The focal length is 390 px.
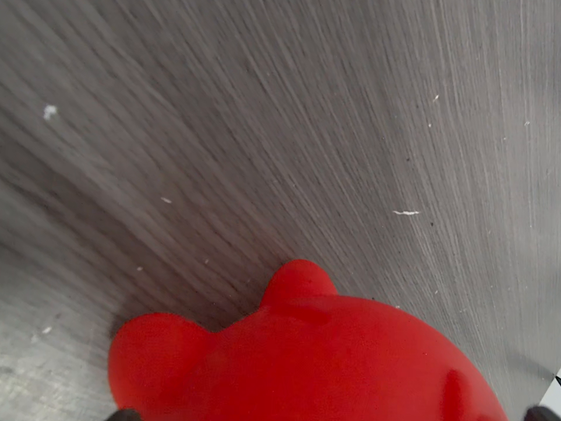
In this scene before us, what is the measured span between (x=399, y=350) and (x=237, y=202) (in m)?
0.074

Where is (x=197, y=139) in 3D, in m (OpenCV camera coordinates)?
(-0.024, -0.020, 0.122)

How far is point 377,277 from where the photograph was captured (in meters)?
0.206

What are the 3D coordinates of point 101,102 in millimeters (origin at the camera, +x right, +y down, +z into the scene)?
(-44, -25, 104)

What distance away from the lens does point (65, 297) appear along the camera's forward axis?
11.6cm

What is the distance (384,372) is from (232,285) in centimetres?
7.9

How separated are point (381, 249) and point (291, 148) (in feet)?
0.275

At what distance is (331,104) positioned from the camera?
0.481 ft

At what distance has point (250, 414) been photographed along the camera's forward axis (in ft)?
0.260

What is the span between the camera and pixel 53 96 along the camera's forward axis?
0.321 feet

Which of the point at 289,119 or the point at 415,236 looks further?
the point at 415,236

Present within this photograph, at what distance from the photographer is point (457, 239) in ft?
0.811

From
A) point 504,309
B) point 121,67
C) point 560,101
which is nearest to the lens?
point 121,67

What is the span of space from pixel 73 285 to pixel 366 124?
0.118 metres

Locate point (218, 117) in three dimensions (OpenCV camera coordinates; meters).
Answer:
(-0.018, -0.027, 0.123)

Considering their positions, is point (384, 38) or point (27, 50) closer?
point (27, 50)

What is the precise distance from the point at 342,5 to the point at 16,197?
0.111 m

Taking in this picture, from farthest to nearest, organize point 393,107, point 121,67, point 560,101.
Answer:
point 560,101 > point 393,107 > point 121,67

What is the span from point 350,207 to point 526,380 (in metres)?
0.551

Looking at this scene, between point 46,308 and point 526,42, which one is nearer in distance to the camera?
point 46,308

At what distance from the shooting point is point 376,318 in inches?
3.66

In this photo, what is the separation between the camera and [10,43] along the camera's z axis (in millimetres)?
90

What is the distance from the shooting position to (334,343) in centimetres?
8.6
